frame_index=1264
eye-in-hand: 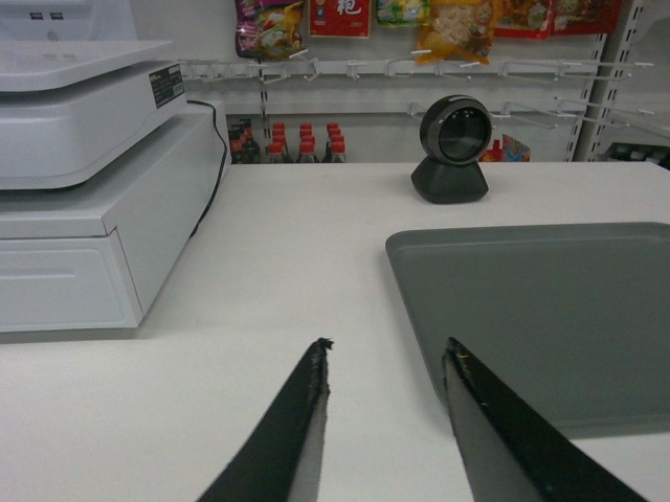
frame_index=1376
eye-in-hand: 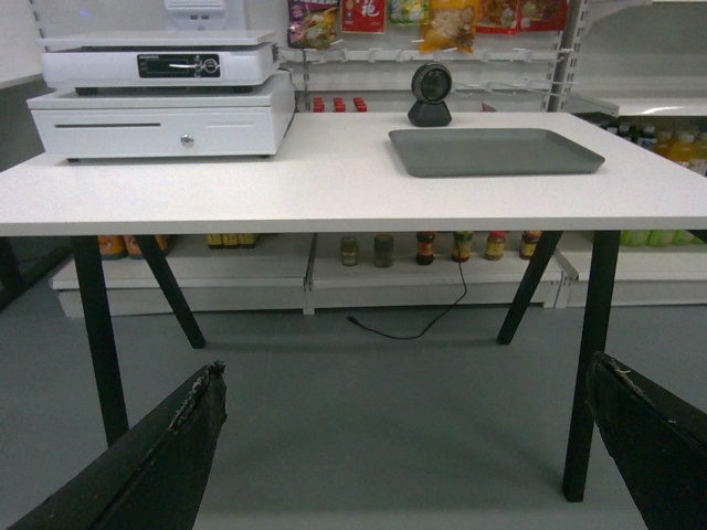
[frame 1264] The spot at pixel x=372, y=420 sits 27.7 centimetres from the camera.
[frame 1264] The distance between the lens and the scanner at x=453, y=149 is 57.2 centimetres.
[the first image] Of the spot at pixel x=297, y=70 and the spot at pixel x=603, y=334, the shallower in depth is the spot at pixel x=603, y=334.
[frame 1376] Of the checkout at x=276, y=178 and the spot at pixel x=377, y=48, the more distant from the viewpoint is the spot at pixel x=377, y=48.
